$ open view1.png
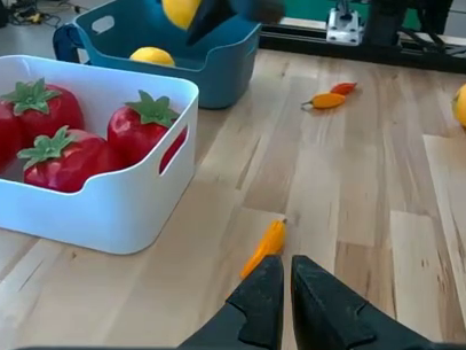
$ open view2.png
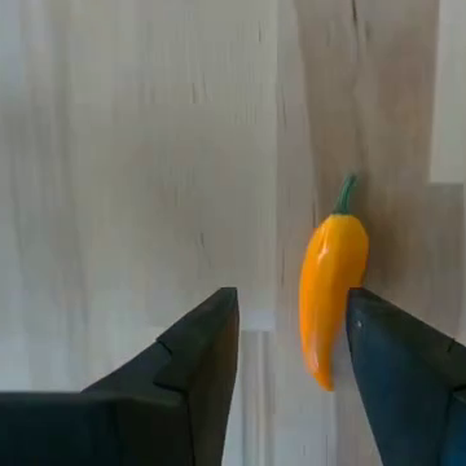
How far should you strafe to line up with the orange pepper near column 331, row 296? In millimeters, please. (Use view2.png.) right by 11
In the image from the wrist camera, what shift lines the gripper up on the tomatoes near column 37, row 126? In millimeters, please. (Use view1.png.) left by 189, then up by 16
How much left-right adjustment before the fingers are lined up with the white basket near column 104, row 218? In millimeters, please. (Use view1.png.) left by 109
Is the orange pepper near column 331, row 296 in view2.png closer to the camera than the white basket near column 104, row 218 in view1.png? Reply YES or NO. YES
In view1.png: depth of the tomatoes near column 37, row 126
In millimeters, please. 300
